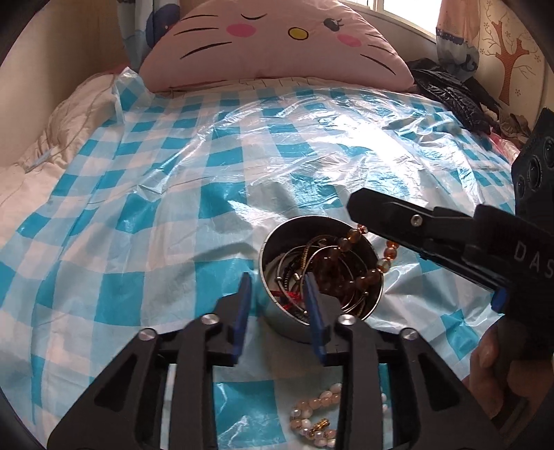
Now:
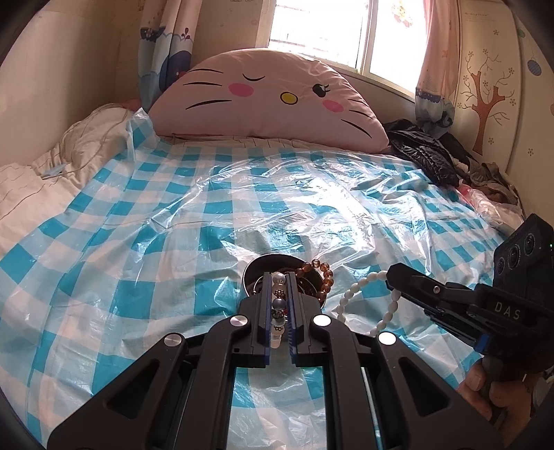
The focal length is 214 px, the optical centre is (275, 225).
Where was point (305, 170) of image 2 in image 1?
[327, 107]
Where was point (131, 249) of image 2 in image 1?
[116, 230]
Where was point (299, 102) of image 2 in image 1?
[310, 37]
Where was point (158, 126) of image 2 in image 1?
[150, 82]
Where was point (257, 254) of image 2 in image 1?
[279, 216]
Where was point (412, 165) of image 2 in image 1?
[442, 107]
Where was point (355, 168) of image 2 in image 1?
[382, 106]
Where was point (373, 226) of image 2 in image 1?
[420, 172]
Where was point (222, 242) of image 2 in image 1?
[231, 203]
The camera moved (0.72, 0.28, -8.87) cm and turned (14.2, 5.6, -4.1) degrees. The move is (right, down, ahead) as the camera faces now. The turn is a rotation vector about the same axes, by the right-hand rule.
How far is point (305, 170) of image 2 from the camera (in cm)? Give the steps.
Match in image 1: (327, 107)
Lens distortion: too large to triangulate
Depth by eye ≈ 63.8 cm
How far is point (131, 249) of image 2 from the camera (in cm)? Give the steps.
Match in image 1: (116, 230)
Lens distortion: too large to triangulate
Depth by eye ≈ 26.3 cm
